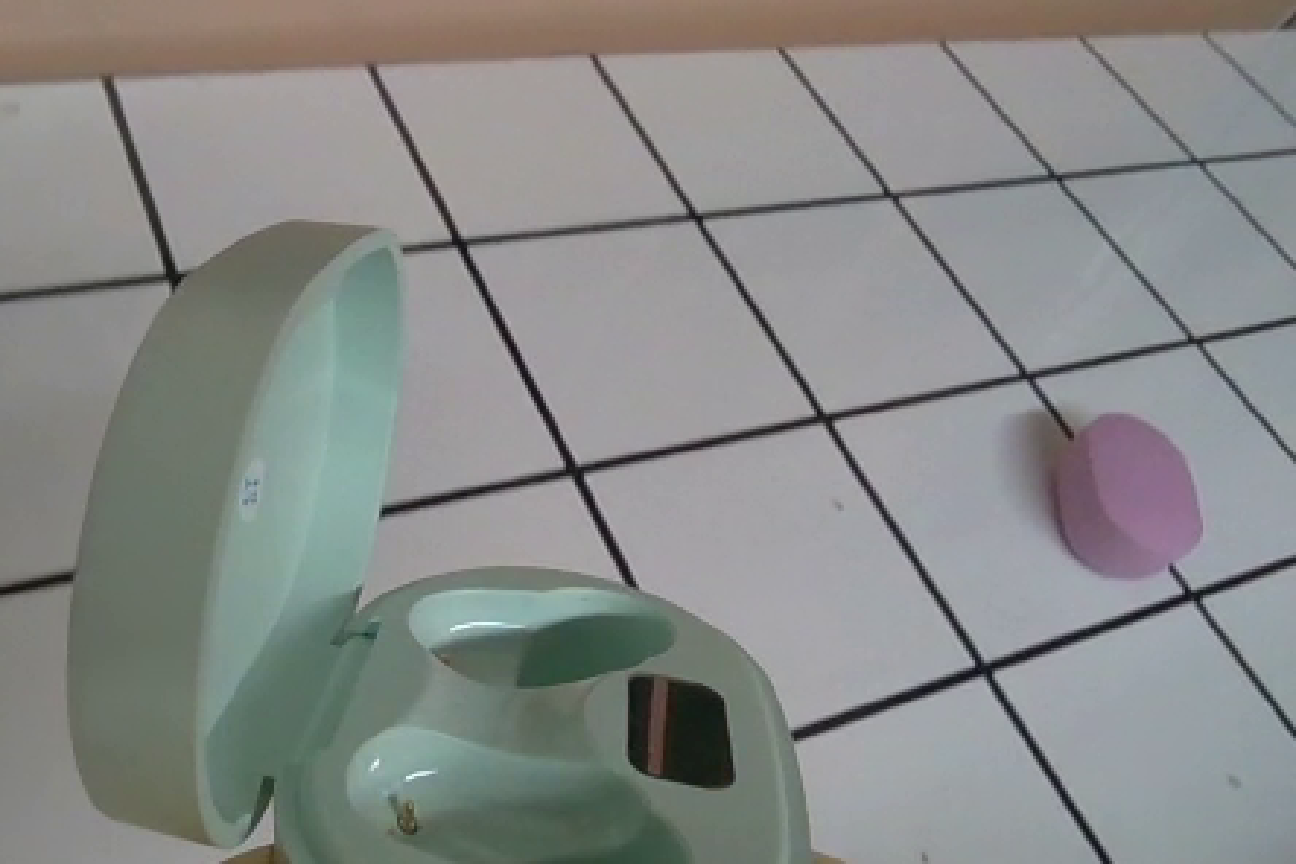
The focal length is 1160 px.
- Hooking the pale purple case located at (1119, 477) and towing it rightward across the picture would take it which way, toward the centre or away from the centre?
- Away from the centre.
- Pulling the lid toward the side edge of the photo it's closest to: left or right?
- Left.
